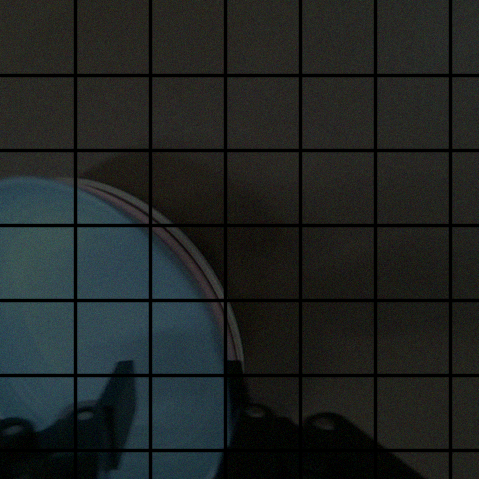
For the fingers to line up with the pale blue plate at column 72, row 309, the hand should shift 70 millimetres to the left.
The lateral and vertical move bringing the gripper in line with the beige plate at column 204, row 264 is 11 millimetres to the right and 45 millimetres up.
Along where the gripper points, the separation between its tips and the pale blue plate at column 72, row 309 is 78 millimetres.
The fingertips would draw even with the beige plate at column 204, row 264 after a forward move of 30 millimetres.
